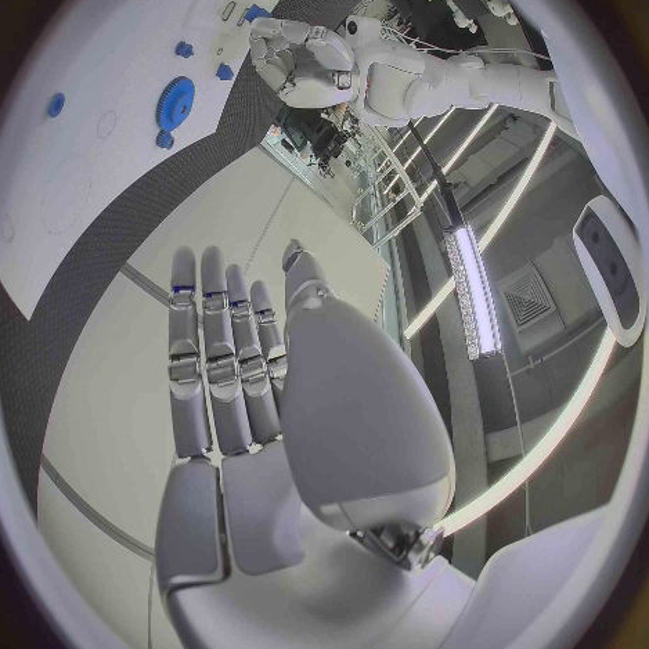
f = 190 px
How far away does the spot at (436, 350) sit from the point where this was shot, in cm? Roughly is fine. The camera is 205cm from the spot at (436, 350).
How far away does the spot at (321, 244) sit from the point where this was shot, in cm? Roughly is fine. The camera is 123cm from the spot at (321, 244).
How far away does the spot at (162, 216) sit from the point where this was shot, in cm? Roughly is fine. The camera is 26cm from the spot at (162, 216).
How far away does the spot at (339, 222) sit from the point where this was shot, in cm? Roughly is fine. The camera is 125cm from the spot at (339, 222).
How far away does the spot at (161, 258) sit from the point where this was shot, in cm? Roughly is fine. The camera is 82cm from the spot at (161, 258).
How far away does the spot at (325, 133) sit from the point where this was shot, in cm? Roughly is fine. The camera is 144cm from the spot at (325, 133).
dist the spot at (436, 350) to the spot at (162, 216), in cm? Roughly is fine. About 250cm.
